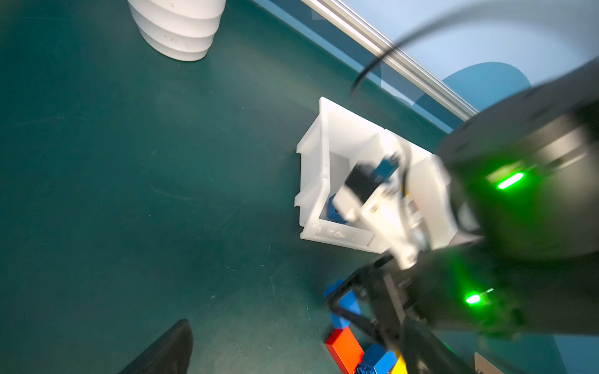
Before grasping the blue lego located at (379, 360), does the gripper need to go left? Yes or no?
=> no
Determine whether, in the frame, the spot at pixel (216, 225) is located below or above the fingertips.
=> above
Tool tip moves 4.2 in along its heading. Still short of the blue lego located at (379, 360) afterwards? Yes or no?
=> no
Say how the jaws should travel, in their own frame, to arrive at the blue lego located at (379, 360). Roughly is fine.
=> 10 cm right; 17 cm down; 7 cm forward
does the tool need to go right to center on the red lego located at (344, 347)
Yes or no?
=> yes
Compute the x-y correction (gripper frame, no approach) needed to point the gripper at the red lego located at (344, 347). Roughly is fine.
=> 6 cm right; 17 cm down
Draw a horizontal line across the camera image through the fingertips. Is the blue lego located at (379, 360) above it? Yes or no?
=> no
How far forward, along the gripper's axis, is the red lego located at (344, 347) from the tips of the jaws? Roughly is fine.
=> 9 cm
